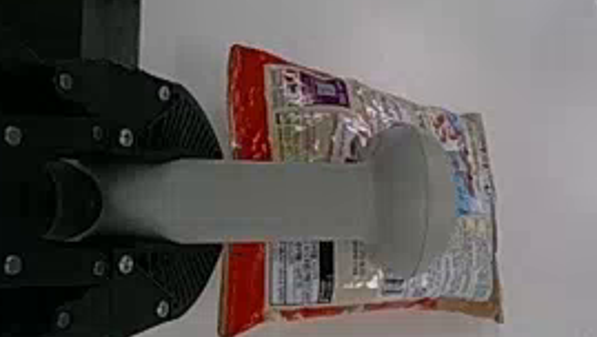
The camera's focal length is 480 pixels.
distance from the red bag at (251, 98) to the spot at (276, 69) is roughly 1 in
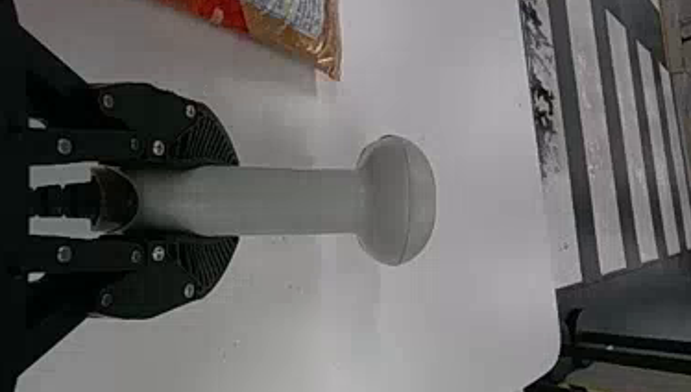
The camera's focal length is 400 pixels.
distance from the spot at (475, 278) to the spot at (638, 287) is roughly 138 in
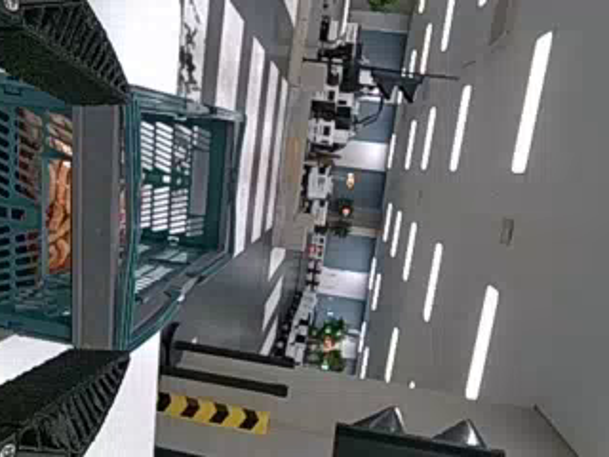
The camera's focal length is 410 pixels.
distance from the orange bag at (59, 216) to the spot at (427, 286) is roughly 276 in
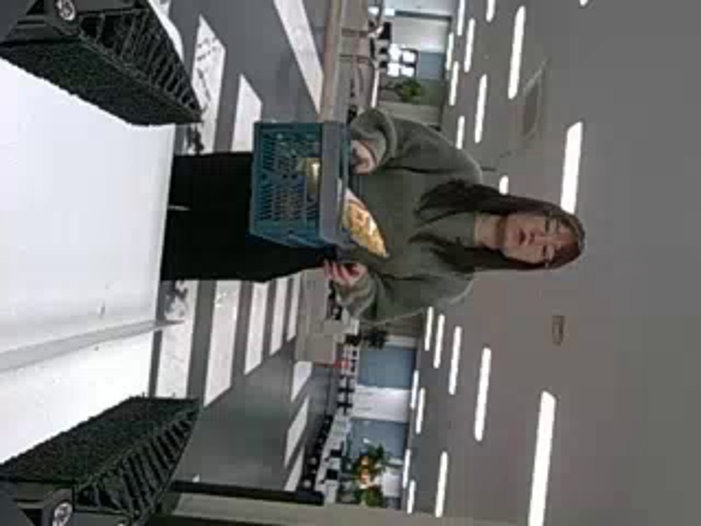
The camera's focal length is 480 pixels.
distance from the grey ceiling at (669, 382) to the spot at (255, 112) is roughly 128 in
